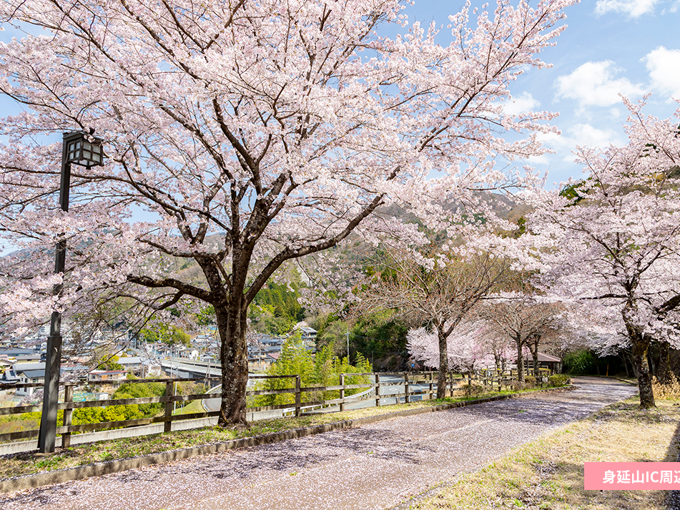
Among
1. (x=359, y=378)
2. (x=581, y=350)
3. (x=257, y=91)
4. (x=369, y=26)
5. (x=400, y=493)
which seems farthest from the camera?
(x=581, y=350)

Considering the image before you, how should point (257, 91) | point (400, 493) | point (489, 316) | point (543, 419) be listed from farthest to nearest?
point (489, 316) > point (543, 419) > point (257, 91) > point (400, 493)

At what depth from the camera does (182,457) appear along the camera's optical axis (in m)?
6.07

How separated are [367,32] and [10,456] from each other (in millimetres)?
8948

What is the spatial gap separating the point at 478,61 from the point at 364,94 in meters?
2.10

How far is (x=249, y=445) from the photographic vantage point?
273 inches

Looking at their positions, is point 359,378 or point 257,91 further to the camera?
point 359,378

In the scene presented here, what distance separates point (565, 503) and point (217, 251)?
7.33m

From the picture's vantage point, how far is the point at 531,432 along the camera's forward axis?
8.16 metres

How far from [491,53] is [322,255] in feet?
19.7

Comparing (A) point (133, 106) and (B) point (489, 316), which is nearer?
(A) point (133, 106)

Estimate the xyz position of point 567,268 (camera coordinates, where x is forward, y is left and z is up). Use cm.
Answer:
(1360, -794, -47)

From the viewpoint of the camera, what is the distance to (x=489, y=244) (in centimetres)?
813

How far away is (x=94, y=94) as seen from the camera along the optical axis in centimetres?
639

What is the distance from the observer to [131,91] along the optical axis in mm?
6317

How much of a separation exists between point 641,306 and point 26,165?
16042 mm

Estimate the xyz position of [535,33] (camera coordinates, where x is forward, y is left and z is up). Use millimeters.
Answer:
(6651, -3338, 3762)

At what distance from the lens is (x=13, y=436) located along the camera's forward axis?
232 inches

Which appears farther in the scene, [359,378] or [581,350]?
[581,350]

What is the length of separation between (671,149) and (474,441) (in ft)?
37.9

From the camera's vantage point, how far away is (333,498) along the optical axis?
13.8ft

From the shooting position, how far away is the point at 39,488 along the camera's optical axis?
475 cm

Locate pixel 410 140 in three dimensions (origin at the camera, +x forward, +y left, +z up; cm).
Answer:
(759, -136, 221)
